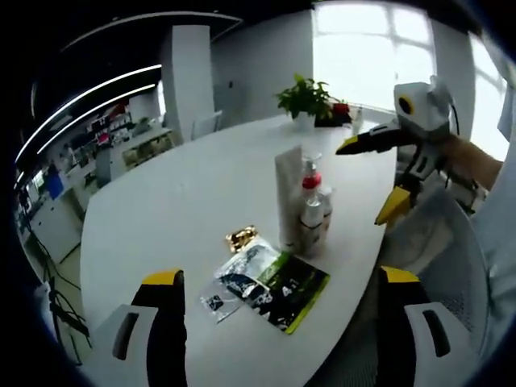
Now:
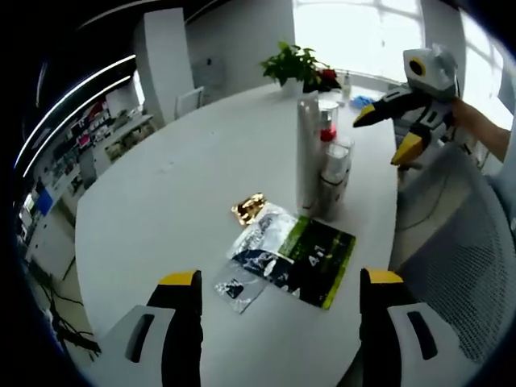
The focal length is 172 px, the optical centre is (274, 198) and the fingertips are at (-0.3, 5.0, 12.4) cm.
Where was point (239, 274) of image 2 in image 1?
[222, 292]
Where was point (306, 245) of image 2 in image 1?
[283, 277]
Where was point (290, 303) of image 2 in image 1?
[260, 323]
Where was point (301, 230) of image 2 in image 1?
[281, 264]
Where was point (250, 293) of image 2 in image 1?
[228, 309]
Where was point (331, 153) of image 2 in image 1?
[309, 201]
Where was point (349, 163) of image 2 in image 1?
[329, 208]
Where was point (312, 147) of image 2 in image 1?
[290, 196]
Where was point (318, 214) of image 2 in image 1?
[299, 252]
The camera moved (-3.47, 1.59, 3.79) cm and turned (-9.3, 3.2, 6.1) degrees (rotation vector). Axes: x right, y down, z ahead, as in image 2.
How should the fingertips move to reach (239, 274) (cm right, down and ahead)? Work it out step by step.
Same point in image 1: (222, 292)
Lens distortion: too large to triangulate
Depth ≈ 21.3 cm
Right of the camera ≈ -4.8 cm
Down from the camera ≈ 10.3 cm
Offset = (right, down, depth) - fingertips = (-4.8, 10.3, 21.3) - (-0.3, 5.0, 12.4) = (-4.5, 5.3, 8.9) cm
Between the fingers? no
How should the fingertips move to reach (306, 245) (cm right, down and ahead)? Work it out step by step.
Same point in image 1: (283, 277)
Lens distortion: small
With the camera's turn undone = (283, 277) rotated by (9.3, -3.2, -6.1) degrees = (280, 244)
Disparity in x = 280 - 306 = -26 px
Pixels from centre = 280 - 274 = 6 px
Depth = (focal length * move right - pixels from centre * move ahead) / disparity = (172 * (-3.47) - 6 * 3.79) / (-26) = (-596.84 - 22.74) / (-26) = -619.58 / (-26) = 23.8 cm
Right of the camera ≈ 4.6 cm
Down from the camera ≈ 6.8 cm
Offset = (right, down, depth) - fingertips = (4.6, 6.8, 23.8) - (-0.3, 5.0, 12.4) = (4.9, 1.8, 11.4) cm
Between the fingers? no
